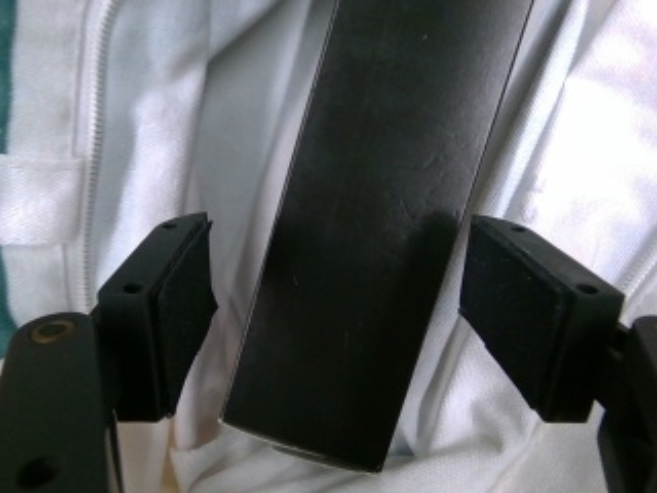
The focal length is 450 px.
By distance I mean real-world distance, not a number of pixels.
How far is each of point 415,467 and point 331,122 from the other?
0.113 m

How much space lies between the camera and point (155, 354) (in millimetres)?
75

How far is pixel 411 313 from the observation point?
0.121m

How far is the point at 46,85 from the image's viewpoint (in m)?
0.109

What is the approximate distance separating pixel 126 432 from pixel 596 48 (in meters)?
0.181

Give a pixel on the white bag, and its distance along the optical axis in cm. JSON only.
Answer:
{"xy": [612, 132], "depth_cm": 14.8}

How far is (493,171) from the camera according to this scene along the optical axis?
0.154 metres

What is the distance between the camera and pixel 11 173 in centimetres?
10.8

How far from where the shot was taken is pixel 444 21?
114mm

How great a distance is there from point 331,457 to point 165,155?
0.339 feet

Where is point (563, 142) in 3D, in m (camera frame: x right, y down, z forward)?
(0.076, -0.034, 0.148)

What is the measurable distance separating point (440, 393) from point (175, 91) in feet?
0.430

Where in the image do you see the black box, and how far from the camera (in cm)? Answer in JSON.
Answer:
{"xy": [387, 206], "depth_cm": 11.9}

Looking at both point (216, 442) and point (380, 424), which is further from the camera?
point (216, 442)

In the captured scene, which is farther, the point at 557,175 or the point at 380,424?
the point at 557,175

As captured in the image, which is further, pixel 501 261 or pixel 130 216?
pixel 130 216

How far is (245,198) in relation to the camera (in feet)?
0.590

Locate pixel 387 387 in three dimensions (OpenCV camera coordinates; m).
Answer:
(0.016, 0.039, 0.124)

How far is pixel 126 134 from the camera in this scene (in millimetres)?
131
